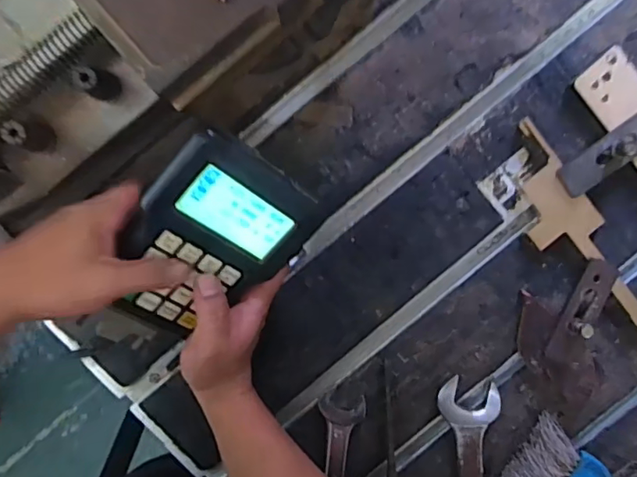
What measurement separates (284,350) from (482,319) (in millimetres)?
176

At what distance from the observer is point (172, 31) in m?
0.374

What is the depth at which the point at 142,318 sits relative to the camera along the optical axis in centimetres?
42.6

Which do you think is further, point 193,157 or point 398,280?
point 398,280

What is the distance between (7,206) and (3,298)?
0.330ft

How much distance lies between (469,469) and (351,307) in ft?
0.598

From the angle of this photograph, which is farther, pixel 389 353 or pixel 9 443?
pixel 9 443

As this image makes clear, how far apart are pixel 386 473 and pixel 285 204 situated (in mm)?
260

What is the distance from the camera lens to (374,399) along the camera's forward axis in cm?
48.5

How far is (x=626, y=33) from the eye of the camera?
1.460 feet

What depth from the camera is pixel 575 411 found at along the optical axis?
471 millimetres

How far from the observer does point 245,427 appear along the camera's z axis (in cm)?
42.9

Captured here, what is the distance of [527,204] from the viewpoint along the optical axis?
0.467m

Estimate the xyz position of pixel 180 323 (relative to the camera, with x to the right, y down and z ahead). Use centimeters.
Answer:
(-9.8, 6.5, 42.9)

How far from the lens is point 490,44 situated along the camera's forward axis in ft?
1.506

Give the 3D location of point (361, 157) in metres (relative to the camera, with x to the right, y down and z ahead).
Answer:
(0.039, -0.067, 0.472)

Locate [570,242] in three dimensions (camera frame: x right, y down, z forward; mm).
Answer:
(220, 4, 456)

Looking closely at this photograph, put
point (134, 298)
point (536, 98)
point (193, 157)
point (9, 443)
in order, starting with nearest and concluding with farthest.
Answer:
point (193, 157), point (134, 298), point (536, 98), point (9, 443)

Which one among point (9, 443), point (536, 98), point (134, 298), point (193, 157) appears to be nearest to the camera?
point (193, 157)

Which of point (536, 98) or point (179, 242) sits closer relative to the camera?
point (179, 242)

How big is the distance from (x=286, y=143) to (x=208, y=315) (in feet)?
0.513

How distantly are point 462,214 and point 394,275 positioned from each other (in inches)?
3.11

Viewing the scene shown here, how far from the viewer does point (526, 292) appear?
46.5cm
